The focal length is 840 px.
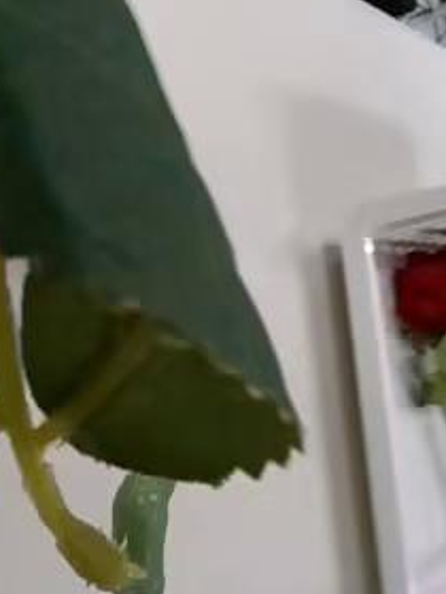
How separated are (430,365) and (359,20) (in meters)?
0.32

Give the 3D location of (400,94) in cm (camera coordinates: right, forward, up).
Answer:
(16.8, 81.1, 19.5)

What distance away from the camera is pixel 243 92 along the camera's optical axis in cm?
58.6

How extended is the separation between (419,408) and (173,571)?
339 millimetres

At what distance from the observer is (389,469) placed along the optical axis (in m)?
0.62

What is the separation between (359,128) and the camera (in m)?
0.73

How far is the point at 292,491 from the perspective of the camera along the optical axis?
574 millimetres

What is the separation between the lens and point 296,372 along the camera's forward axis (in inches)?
23.57

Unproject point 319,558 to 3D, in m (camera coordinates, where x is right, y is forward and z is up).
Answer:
(0.066, 0.592, -0.182)

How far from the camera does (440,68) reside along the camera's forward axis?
910mm

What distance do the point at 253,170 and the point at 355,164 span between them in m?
0.16

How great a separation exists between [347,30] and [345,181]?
14.4 cm

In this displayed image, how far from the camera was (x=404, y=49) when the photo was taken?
83.5cm

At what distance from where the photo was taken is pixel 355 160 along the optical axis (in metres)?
0.72

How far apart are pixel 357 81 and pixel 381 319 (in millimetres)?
234

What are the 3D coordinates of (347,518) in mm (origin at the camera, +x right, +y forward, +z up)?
(90, 632, -164)

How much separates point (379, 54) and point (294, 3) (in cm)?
15.2

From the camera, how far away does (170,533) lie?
1.531 ft
